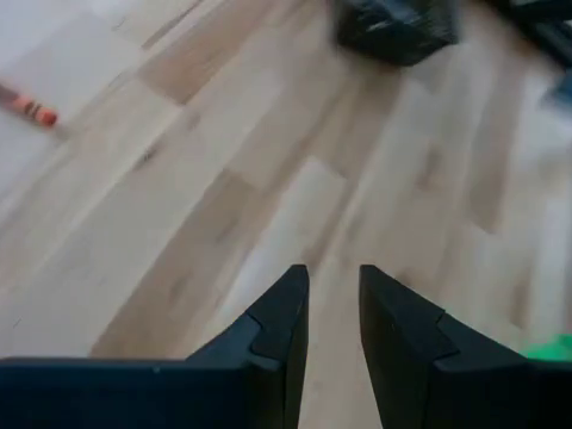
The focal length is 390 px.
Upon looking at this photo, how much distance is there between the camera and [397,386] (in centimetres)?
7.2

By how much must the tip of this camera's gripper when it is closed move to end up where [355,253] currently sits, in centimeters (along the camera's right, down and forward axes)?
(3.5, 0.7, 16.3)

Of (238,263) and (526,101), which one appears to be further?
(526,101)

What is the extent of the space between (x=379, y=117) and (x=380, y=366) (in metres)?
0.280

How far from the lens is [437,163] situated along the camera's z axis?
13.20 inches

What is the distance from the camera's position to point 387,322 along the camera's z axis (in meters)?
0.075

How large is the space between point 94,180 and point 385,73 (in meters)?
0.262

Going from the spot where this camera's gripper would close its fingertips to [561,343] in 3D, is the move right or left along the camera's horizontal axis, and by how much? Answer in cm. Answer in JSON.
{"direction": "right", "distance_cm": 16.6}

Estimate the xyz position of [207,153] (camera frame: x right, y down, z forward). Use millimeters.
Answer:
(-51, -40, 257)

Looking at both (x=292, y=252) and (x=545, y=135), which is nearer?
(x=292, y=252)

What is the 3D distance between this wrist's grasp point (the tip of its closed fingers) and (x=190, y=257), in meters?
0.139

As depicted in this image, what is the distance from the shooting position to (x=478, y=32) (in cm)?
43.8

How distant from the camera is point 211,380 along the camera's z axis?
0.034m

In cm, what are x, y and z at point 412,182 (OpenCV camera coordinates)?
(10.5, -2.6, 31.6)

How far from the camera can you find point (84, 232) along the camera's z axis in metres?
0.212

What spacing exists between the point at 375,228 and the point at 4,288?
0.742 ft

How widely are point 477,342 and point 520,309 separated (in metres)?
0.303

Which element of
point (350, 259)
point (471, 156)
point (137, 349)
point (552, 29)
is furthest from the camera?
point (552, 29)

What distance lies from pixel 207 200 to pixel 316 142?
98 millimetres

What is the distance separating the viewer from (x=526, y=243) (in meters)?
0.342

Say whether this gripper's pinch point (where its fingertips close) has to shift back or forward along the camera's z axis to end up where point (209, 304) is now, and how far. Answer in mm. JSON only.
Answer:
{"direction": "forward", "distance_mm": 114}

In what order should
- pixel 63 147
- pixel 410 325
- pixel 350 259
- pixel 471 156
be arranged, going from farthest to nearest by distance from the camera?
pixel 471 156 → pixel 350 259 → pixel 63 147 → pixel 410 325

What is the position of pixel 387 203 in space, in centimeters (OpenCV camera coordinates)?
(8.0, -0.9, 29.8)

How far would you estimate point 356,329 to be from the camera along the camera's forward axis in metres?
0.251

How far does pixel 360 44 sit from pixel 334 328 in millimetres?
240

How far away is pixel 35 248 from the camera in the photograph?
0.201 m
